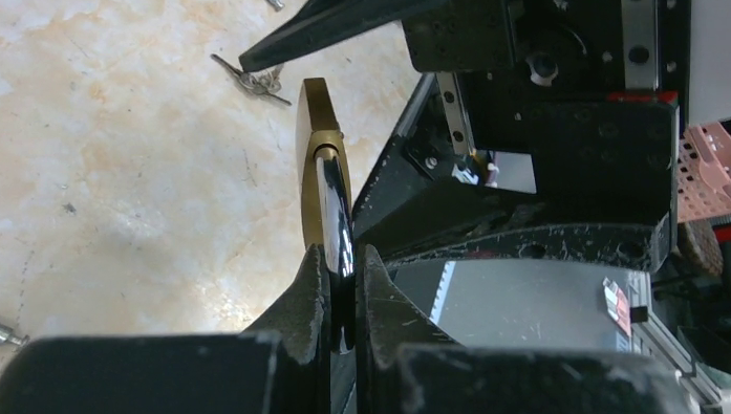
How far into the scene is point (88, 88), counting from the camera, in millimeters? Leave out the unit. 292
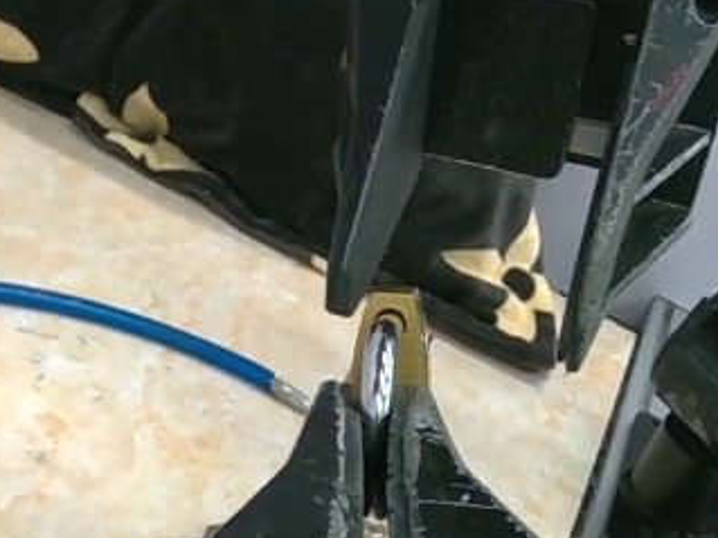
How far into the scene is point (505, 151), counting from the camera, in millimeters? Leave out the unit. 254
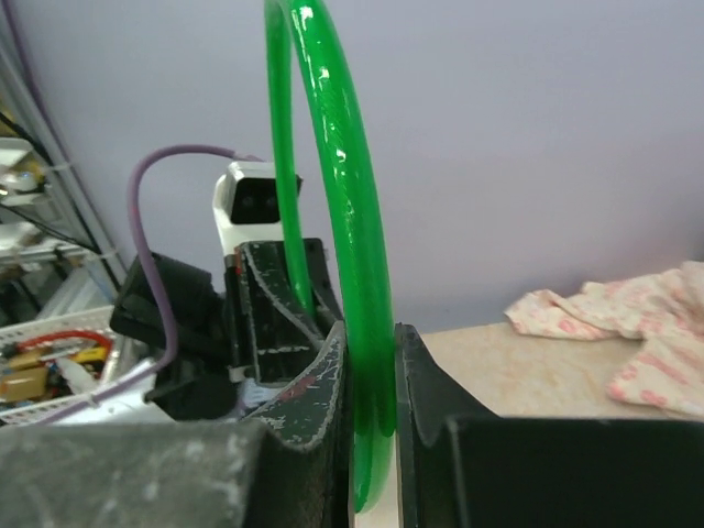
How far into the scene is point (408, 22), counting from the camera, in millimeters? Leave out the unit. 577
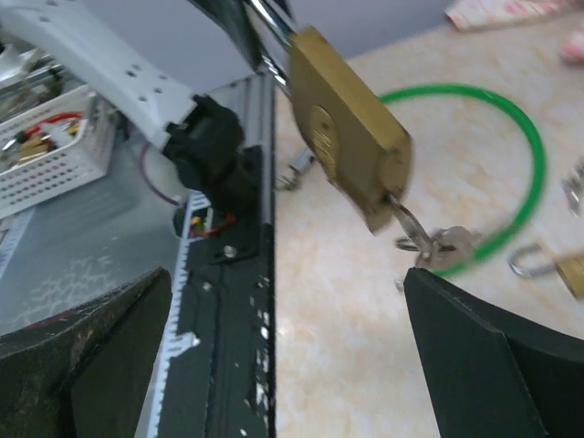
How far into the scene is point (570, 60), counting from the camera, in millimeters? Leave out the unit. 481
